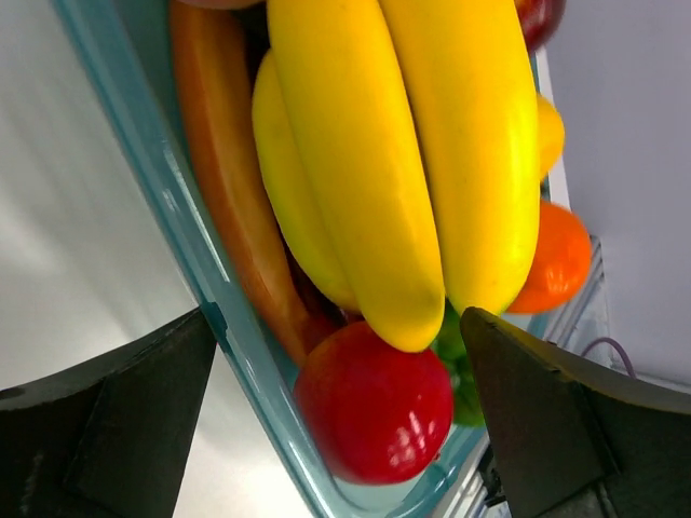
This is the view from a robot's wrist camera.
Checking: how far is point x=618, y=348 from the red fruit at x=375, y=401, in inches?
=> 29
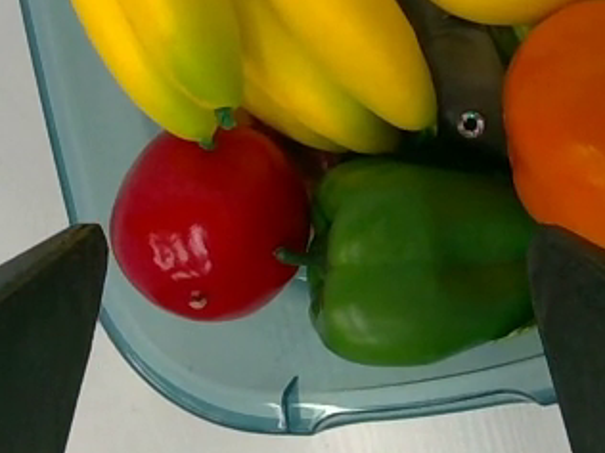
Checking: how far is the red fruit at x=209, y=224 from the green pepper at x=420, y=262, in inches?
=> 3
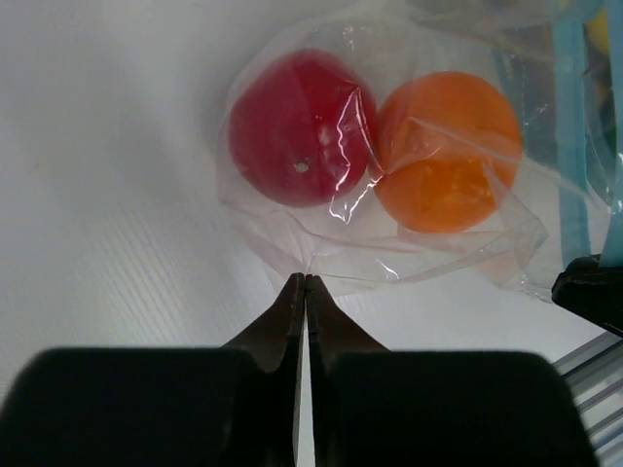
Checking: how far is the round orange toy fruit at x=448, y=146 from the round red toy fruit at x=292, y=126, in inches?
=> 3
